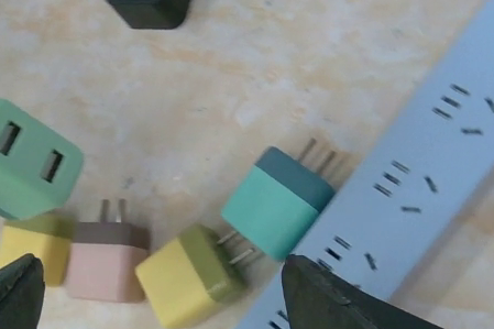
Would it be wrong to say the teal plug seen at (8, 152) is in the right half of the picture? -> yes
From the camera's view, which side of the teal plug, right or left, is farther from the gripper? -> left
